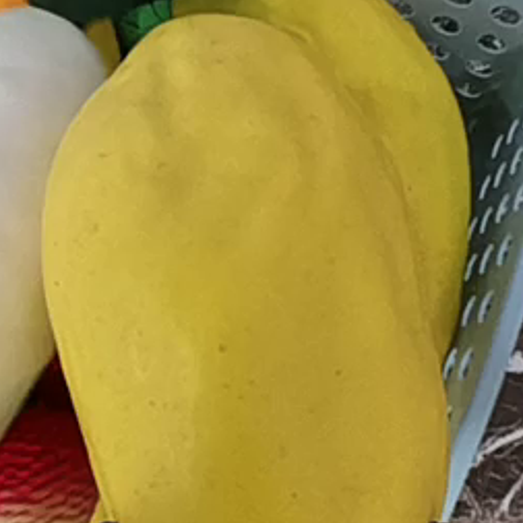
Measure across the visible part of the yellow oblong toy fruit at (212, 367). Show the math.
True size ~ 5.0 cm
Edges: (76, 398), (431, 319)
Size in the image = sqrt((431 - 76)**2 + (398 - 319)**2) = 364 px
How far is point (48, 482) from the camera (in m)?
0.135
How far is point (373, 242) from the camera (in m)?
0.094
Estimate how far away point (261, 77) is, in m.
0.098
